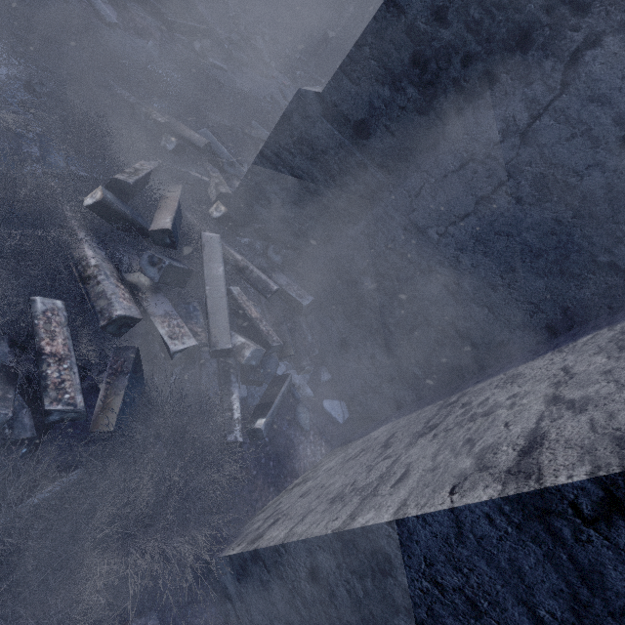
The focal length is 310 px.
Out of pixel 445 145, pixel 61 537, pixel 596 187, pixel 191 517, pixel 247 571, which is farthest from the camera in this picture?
pixel 445 145

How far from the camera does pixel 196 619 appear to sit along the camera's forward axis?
2.19 metres

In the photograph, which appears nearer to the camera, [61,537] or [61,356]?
[61,537]

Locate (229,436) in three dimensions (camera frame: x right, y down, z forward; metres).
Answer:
(-0.78, 1.17, 2.95)

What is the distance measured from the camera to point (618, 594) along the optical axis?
93 centimetres

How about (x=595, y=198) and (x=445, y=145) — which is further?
(x=445, y=145)

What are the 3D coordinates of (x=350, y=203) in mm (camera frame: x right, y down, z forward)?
(480, -1391, 3992)

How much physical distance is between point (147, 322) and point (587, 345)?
3460 mm

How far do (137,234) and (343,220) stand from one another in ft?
8.04

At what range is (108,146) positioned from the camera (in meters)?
3.87

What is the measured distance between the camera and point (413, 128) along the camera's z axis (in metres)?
3.42

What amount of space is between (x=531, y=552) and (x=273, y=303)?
3.53 m

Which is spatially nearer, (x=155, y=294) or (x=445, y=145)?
(x=155, y=294)

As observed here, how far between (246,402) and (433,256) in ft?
8.72

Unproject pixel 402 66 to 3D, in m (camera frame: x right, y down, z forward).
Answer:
(0.90, -2.44, 3.10)

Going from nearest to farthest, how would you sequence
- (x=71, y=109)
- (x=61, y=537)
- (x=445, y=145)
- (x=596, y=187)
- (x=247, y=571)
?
(x=61, y=537), (x=247, y=571), (x=596, y=187), (x=445, y=145), (x=71, y=109)

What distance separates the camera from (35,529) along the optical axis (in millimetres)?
1760

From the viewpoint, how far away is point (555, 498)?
3.26ft

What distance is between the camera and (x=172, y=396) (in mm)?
2605

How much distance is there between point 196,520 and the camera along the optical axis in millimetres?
2318

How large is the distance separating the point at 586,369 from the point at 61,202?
4380 millimetres

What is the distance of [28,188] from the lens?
278 centimetres

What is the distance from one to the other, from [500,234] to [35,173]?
452cm
